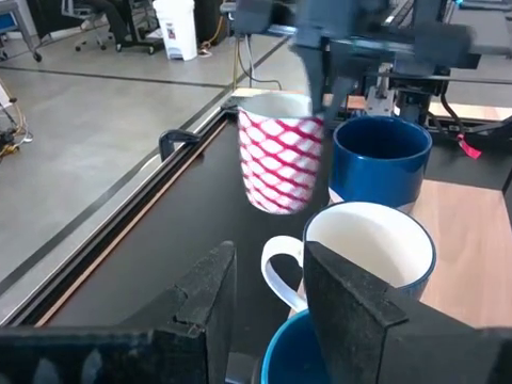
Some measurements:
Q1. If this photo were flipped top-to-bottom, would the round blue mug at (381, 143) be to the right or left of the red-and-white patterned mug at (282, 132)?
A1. Right

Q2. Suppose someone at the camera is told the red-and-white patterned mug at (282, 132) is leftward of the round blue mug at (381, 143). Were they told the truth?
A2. Yes

